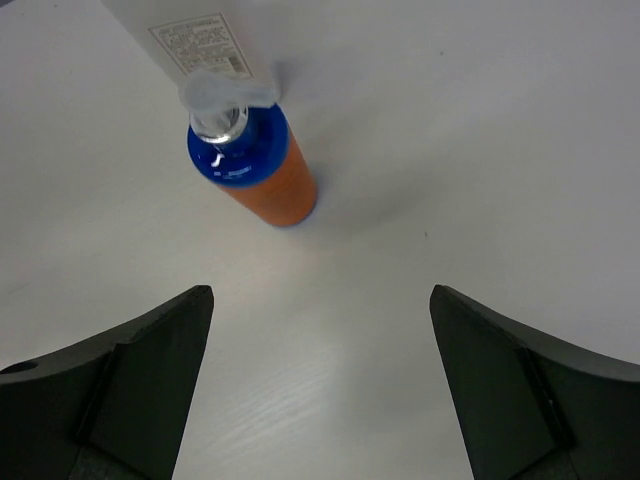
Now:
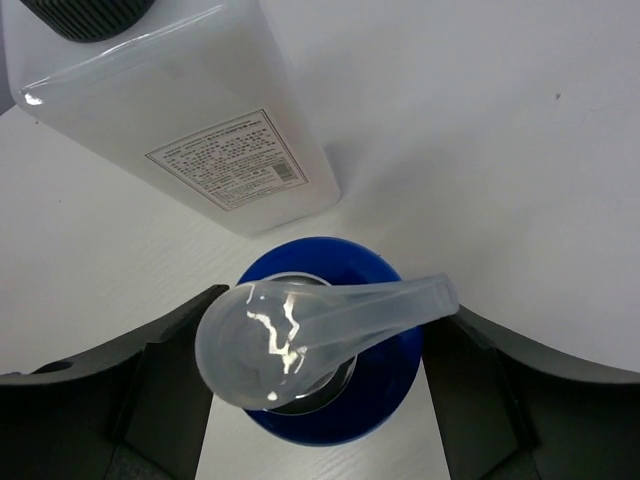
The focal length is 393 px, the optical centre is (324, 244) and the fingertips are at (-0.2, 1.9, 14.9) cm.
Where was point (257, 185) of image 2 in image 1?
[218, 71]
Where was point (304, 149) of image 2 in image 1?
[249, 49]
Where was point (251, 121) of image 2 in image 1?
[213, 19]
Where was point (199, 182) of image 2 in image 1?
[179, 58]
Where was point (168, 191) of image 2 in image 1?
[158, 60]
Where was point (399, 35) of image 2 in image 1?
out of view
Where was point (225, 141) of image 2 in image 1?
[197, 30]
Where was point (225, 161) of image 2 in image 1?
[197, 46]
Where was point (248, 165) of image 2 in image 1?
[211, 53]
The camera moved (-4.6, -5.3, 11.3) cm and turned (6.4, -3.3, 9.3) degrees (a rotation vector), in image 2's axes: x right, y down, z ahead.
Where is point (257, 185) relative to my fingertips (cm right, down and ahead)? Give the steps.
Match in image 1: (218, 71)
Lens distortion: small
With the camera's turn undone = (218, 71) rotated by (-6.4, 3.3, -9.3) degrees = (224, 139)
Parallax in y = 139 − 185 = -46 px
Pixels from centre = 139 − 244 = -105 px
Depth = (focal length × move down − pixels from centre × move ahead) / parallax = (393 × (-5.3) − (-105) × 11.3) / (-46) = (-2082.9 − (-1186.5)) / (-46) = -896.4 / (-46) = 19.5 cm
Right of the camera = (x − centre x) × depth / focal length = (257 − 324) × 19.5 / 393 = -3.3 cm
Down from the camera = (y − centre y) × depth / focal length = (185 − 244) × 19.5 / 393 = -2.9 cm
Offset = (right, down, depth) − fingertips = (-3.3, -2.9, 19.5) − (-0.2, 1.9, 14.9) = (-3.1, -4.8, 4.6) cm
Between the fingers? no
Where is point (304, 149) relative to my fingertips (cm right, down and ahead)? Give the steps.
Match in image 1: (249, 49)
Lens distortion: small
With the camera's turn undone = (249, 49) rotated by (-6.4, 3.3, -9.3) degrees = (250, 114)
Parallax in x = 250 − 304 = -54 px
Pixels from centre = 250 − 324 = -74 px
Depth = (focal length × move right − pixels from centre × move ahead) / parallax = (393 × (-4.6) − (-74) × 11.3) / (-54) = (-1807.8 − (-836.2)) / (-54) = -971.6 / (-54) = 18.0 cm
Right of the camera = (x − centre x) × depth / focal length = (304 − 324) × 18.0 / 393 = -0.9 cm
Down from the camera = (y − centre y) × depth / focal length = (149 − 244) × 18.0 / 393 = -4.4 cm
Offset = (right, down, depth) − fingertips = (-0.9, -4.4, 18.0) − (-0.2, 1.9, 14.9) = (-0.7, -6.3, 3.1) cm
Between the fingers? no
